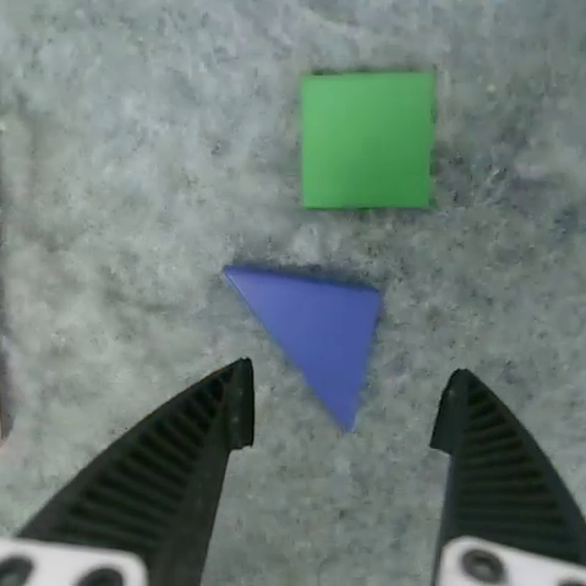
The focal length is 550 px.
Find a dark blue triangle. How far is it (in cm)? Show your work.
Location: (315, 327)
Endpoints: (283, 351), (368, 286)
Size in the image = √((368 - 283)² + (351 - 286)²) = 107 px
Actual size ≈ 3.4 cm
Distance from the camera = focal length · actual size / size in the image = 550 · 3.4 / 107 = 17.5 cm
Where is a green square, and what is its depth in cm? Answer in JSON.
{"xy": [368, 138], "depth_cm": 15.5}
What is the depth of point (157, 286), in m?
0.176
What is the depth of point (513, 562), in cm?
7.2
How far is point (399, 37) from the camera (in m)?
0.155
